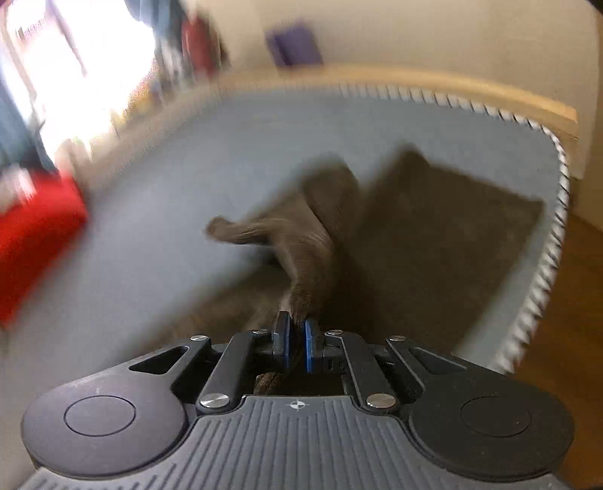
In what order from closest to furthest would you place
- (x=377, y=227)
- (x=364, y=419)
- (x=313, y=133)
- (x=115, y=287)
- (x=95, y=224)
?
(x=364, y=419), (x=377, y=227), (x=115, y=287), (x=313, y=133), (x=95, y=224)

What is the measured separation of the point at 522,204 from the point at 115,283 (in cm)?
71.4

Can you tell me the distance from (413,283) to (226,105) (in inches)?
44.76

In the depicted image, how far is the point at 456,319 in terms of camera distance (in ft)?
0.773

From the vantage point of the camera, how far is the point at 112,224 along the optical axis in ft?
2.321

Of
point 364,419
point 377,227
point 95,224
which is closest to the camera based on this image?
point 364,419

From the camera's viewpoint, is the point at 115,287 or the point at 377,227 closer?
the point at 377,227

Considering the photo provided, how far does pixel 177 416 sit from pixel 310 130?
25.61 inches

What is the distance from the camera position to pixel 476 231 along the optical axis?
285mm

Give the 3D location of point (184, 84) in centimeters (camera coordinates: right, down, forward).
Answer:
(-59.9, -90.1, 122.6)

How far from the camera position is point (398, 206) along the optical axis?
0.353m

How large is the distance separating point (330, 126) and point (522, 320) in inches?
21.43

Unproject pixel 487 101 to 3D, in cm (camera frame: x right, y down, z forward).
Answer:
(38.3, -30.6, 41.2)

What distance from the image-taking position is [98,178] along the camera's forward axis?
1.083 m

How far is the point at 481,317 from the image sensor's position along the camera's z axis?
0.740 feet

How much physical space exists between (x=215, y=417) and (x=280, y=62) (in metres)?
1.287

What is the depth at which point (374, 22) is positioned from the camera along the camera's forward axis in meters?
0.757

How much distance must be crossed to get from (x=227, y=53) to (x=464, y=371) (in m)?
1.564

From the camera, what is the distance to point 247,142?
0.696 metres

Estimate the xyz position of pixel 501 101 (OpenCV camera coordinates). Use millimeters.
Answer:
(396, -296, 382)

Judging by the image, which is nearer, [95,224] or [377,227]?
[377,227]

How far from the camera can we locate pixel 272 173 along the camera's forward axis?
21.30 inches

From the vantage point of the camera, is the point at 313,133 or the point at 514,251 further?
the point at 313,133
